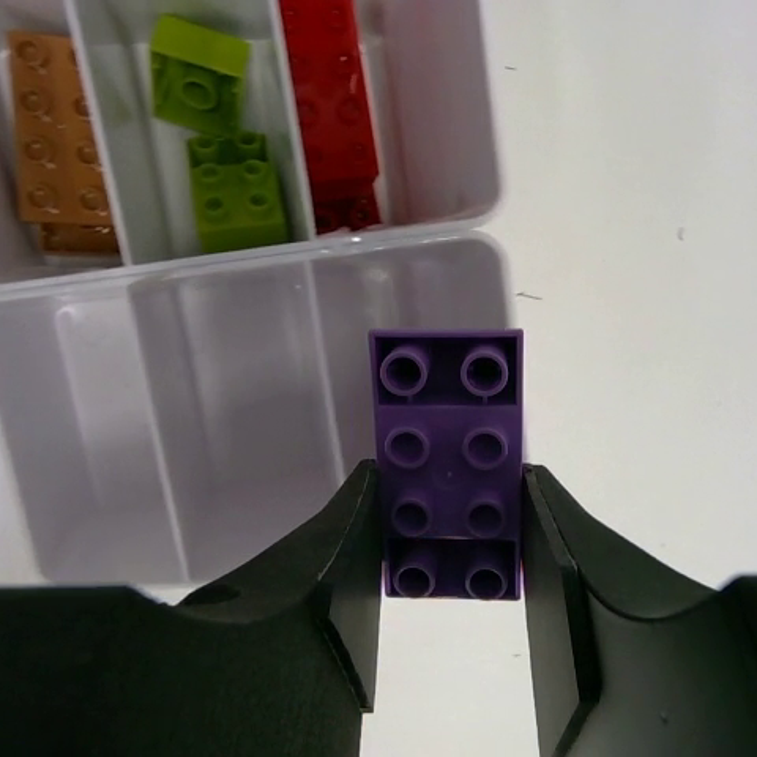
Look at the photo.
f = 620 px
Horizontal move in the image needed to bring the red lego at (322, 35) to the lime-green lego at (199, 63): left.
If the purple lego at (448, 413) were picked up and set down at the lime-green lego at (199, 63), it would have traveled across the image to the left.
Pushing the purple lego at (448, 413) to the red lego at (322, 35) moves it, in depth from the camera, farther
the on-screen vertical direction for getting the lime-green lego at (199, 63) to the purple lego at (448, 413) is down
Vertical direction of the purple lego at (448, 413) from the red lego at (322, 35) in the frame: down
